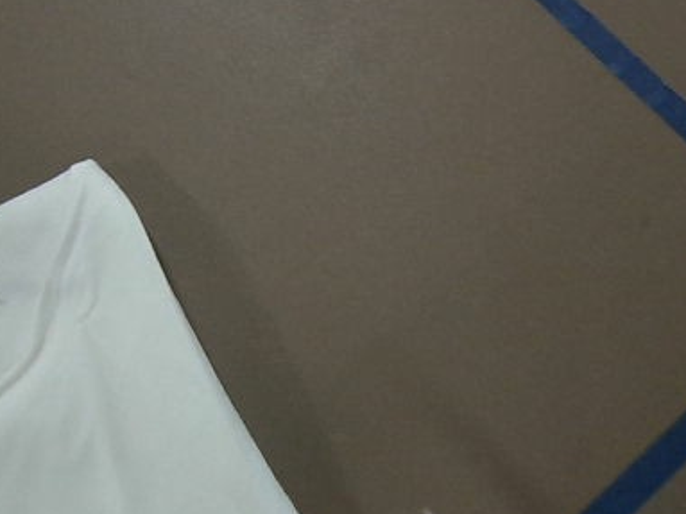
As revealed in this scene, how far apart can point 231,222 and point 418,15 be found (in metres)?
0.096

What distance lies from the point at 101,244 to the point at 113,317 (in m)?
0.024

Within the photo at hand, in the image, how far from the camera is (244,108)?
0.279 m

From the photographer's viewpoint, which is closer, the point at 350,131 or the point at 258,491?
the point at 258,491

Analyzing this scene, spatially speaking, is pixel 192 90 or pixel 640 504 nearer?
pixel 640 504

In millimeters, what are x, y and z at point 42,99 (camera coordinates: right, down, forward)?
(-105, -55, 288)

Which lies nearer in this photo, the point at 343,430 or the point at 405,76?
the point at 343,430

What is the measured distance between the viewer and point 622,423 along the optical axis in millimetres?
247

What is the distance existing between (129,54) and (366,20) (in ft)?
0.275

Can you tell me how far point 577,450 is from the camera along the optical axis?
0.809 feet

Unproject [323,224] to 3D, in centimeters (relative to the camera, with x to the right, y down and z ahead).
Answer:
(-0.6, -1.1, 26.8)

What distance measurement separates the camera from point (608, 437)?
0.246 metres

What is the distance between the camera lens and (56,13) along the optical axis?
0.965 ft

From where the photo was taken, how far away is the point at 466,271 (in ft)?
0.855

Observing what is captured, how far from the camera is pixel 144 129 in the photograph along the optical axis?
0.923 feet

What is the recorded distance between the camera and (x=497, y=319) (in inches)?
10.11

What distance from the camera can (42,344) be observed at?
0.267m

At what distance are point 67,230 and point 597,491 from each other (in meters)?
0.182

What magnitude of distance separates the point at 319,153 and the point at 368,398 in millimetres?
81

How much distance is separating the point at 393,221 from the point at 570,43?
85 mm

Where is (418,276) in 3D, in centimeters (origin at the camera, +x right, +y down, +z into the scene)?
(2.4, 0.6, 26.2)
